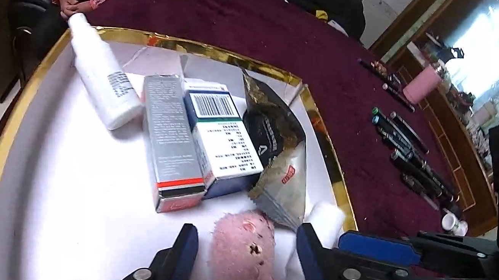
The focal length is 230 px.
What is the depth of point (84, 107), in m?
0.149
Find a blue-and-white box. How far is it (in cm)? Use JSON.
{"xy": [223, 141], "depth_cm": 15.2}
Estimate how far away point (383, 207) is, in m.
0.255
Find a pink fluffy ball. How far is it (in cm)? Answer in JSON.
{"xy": [244, 259], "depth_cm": 12.6}
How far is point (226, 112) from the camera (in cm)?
16.4
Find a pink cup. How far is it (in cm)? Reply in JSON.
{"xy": [421, 88], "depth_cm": 51.5}
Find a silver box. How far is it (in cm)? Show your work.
Location: (171, 146)
Edges: (146, 145), (193, 138)
Size in pixels = √((193 − 146)² + (145 − 138)²) = 48 px
Actual size ≈ 3.0 cm
Distance = focal length × actual size ÷ size in pixels = 230 × 3.0 ÷ 48 = 14.4 cm
